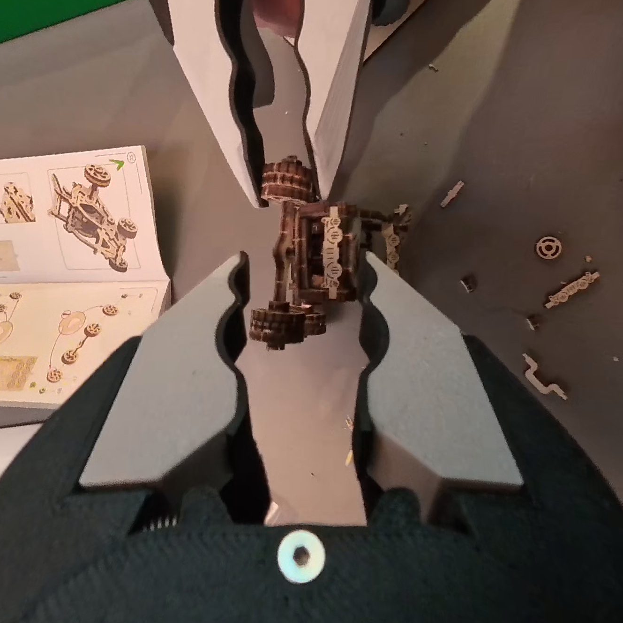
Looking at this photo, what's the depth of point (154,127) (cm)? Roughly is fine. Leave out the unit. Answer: 26
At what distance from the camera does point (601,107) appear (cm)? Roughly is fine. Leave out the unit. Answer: 21
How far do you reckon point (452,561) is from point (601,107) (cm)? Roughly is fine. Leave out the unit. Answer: 26
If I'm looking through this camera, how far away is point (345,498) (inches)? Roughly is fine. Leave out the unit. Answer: 10
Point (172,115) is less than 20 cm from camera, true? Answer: No
